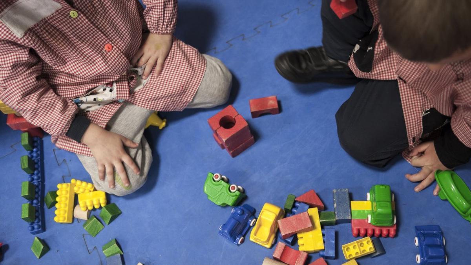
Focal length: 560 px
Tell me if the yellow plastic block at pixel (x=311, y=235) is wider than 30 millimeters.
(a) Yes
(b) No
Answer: a
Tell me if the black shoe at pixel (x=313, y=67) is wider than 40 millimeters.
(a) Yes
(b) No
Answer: a
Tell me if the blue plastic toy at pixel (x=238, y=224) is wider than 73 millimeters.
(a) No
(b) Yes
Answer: a
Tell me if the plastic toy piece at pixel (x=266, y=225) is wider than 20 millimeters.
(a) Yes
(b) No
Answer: a
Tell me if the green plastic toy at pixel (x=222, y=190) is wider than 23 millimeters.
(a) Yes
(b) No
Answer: a
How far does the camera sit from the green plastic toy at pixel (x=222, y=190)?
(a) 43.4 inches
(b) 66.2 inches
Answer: a
